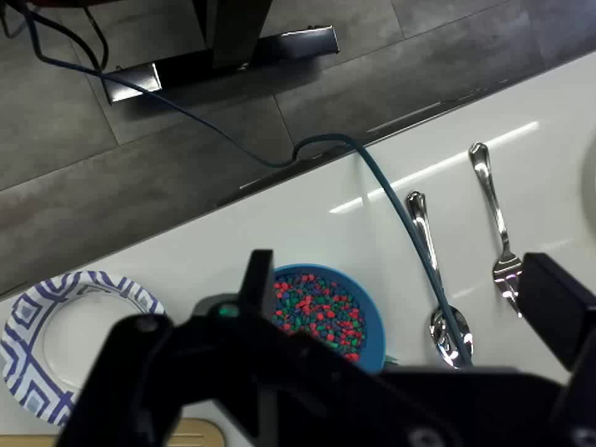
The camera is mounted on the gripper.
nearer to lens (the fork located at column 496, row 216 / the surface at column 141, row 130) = fork located at column 496, row 216
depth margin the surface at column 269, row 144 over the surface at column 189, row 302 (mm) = 879
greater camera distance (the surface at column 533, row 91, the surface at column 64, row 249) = surface at column 64, row 249
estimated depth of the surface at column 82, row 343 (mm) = 461
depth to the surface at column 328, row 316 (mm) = 468
